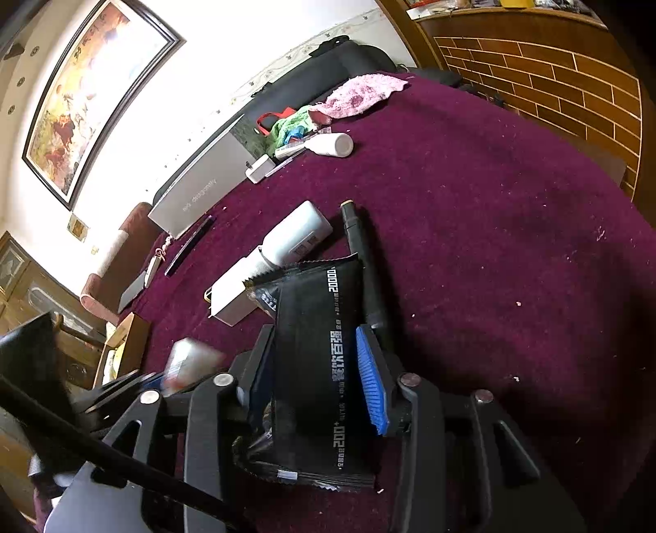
The 3D distance between the spot at pixel 269,164 and the spot at pixel 219,283 comes to 0.253 m.
From the look of it, the spot at pixel 214,437 is 0.051 m from the camera.
The camera depth at the spot at pixel 367,184 is 0.223 m.
The distance of the spot at pixel 367,184 from the spot at pixel 192,79 is about 1.694 m.
The spot at pixel 192,79 sits deeper in the scene than the spot at pixel 219,283, by 0.914 m.
Taking depth into account, the spot at pixel 271,62 and the spot at pixel 463,235 are 1.670 m apart.
